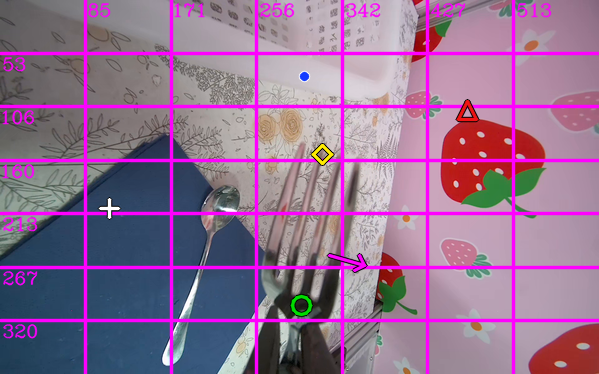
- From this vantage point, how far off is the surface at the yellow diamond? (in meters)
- About 0.300 m
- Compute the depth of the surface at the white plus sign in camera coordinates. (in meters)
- About 0.148 m
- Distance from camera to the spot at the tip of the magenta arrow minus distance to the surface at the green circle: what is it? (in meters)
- About 0.391 m
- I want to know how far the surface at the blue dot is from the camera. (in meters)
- About 0.123 m
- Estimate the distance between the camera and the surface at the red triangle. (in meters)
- About 0.485 m
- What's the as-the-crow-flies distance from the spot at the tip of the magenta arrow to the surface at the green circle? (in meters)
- About 0.437 m
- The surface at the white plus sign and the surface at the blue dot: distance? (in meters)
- About 0.157 m
